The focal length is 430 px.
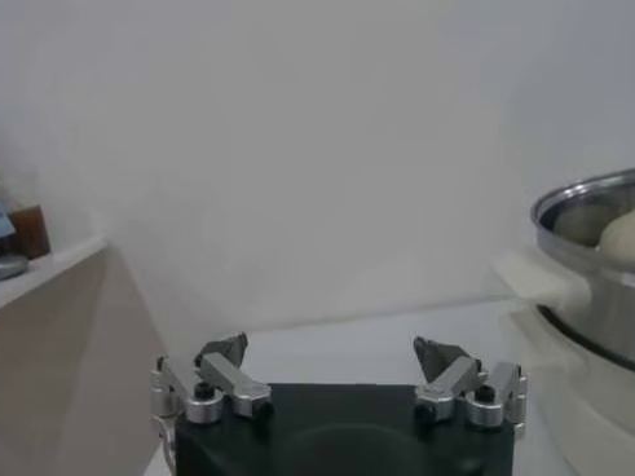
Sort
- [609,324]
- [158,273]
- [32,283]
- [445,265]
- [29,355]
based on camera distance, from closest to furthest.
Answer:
[609,324] → [32,283] → [445,265] → [158,273] → [29,355]

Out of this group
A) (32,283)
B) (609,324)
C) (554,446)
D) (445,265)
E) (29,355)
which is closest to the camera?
(609,324)

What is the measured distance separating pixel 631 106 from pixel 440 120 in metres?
0.258

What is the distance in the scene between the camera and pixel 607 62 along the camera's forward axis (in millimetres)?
571

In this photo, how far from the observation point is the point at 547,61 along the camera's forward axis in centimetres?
57.9

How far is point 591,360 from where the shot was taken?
11.36 inches

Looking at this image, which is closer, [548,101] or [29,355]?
[548,101]

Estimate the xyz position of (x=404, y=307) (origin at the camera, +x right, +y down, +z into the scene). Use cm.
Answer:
(14.2, 11.3, 69.7)

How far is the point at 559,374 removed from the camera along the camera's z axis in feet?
1.038

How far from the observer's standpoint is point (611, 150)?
0.600 m

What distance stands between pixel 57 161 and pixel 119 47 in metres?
0.220

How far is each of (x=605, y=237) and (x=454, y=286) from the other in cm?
29.1

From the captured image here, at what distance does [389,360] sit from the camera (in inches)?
22.65

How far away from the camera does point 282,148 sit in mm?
654

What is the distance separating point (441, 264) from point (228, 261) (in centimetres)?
35.0

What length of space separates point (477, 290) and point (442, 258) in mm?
78

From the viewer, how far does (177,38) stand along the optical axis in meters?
0.631

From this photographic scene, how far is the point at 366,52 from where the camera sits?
1.981 feet

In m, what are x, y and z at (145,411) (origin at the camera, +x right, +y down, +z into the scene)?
(-0.340, 0.343, 0.833)

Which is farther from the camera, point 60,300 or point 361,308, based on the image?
point 60,300

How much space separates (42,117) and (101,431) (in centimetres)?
61.8

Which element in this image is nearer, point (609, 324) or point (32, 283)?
point (609, 324)

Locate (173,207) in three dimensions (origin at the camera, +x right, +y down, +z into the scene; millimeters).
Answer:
(-238, -50, 704)
